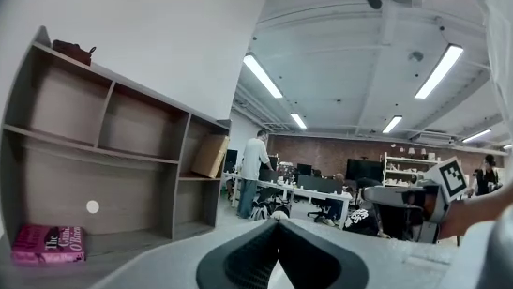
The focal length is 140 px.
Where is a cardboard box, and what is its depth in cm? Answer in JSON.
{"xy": [208, 156], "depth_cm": 68.9}
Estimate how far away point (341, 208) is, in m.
2.958
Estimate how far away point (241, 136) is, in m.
5.110
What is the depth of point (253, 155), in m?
2.670
